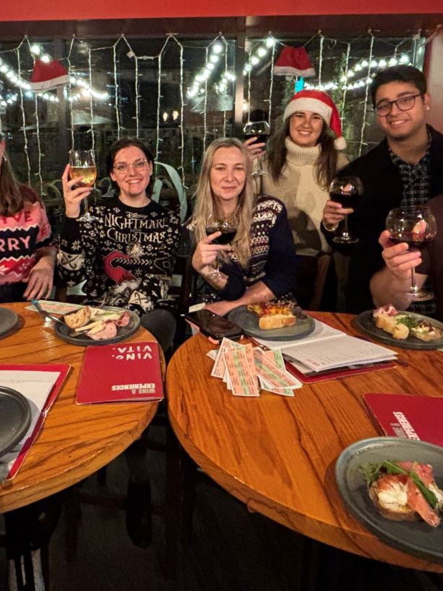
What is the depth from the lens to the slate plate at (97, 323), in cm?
160.2
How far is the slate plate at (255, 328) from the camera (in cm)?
165.4
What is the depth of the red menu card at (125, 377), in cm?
134.8
